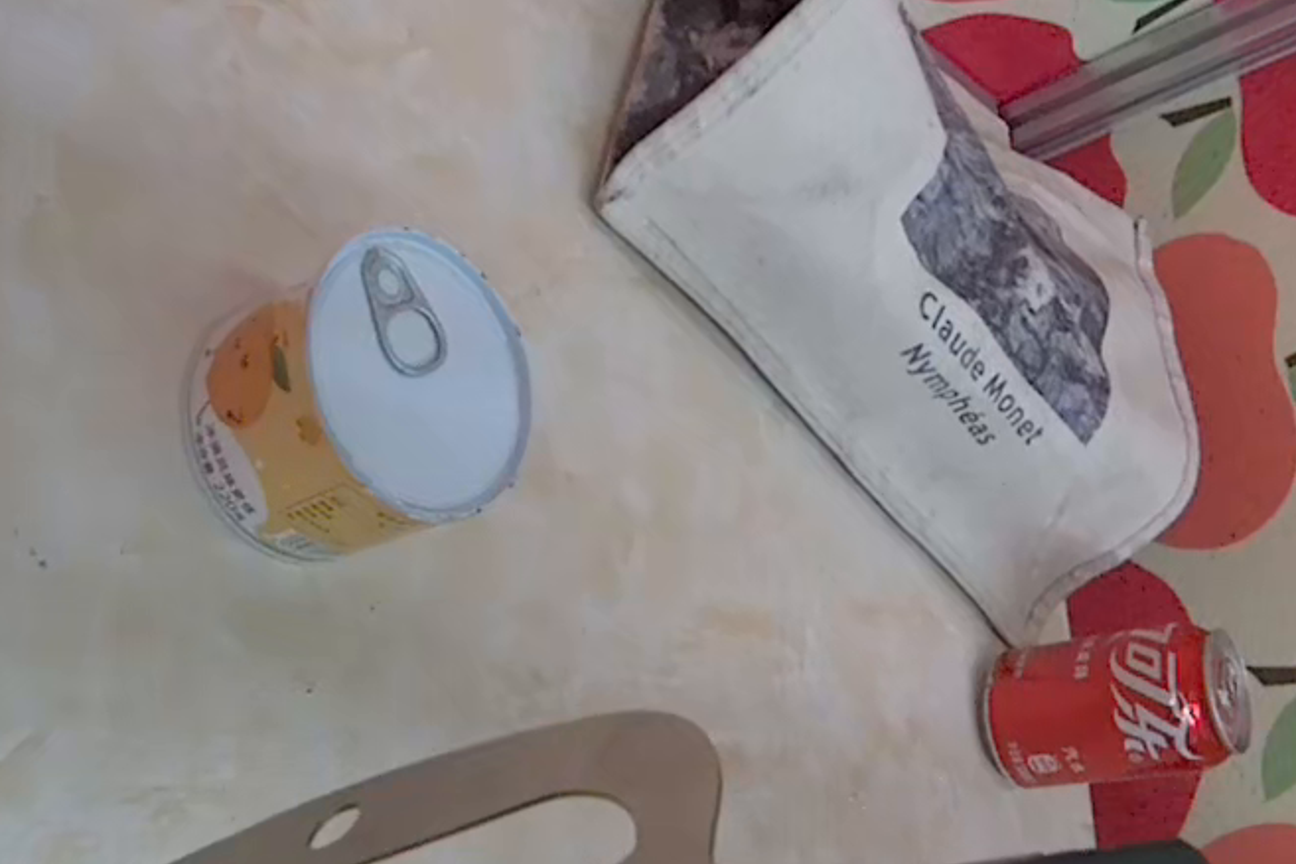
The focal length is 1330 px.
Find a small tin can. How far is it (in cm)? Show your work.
Location: (360, 405)
Endpoints: (213, 506), (508, 315)
Span in pixels = sqrt((508 - 213)**2 + (506 - 315)**2) = 351 px
Real span ~ 9.4 cm
Depth = focal length * real span / span in pixels = 1330 * 9.4 / 351 = 35.6 cm
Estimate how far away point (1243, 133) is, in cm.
82.9
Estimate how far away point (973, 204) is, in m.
0.59
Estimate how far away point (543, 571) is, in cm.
45.8
